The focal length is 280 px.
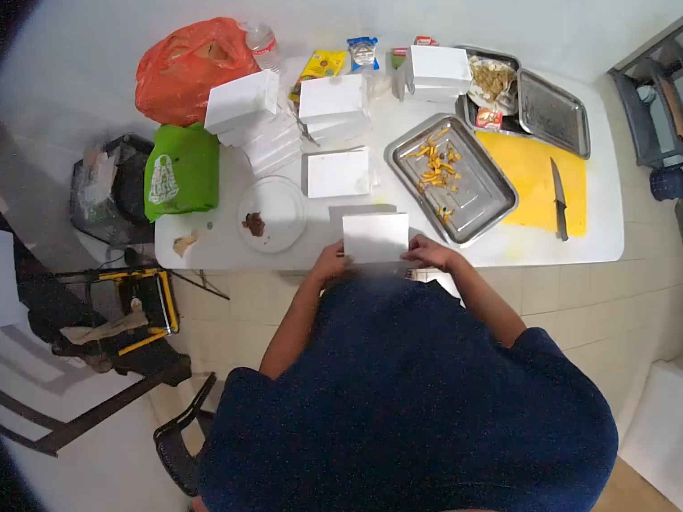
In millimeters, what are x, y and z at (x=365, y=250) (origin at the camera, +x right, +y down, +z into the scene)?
(59, -13, 687)

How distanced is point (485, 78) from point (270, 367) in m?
1.01

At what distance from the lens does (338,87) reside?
611 mm

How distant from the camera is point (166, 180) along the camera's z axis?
2.372 feet

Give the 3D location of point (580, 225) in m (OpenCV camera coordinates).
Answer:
(0.778, -0.102, 0.653)

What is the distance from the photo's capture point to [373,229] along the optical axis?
0.68 metres

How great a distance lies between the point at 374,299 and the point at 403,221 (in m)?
0.22

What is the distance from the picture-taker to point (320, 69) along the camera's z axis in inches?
29.59

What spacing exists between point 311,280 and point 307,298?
0.05 m

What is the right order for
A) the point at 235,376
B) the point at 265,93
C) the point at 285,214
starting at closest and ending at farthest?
the point at 235,376 → the point at 265,93 → the point at 285,214

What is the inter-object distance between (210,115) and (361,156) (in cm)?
40.2

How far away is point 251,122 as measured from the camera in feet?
1.95

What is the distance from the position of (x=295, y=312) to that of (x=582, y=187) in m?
0.98

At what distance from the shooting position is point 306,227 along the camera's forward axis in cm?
80.2

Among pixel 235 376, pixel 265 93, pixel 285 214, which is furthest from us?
pixel 285 214

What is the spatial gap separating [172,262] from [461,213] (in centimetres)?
95.8

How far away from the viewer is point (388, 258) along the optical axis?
0.68 m

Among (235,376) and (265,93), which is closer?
(235,376)

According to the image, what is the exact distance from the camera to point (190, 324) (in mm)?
1686

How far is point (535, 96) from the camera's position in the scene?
0.65 metres

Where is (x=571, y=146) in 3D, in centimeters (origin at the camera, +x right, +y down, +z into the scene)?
(80.0, -39.9, 67.2)

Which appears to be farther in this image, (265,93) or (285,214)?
(285,214)
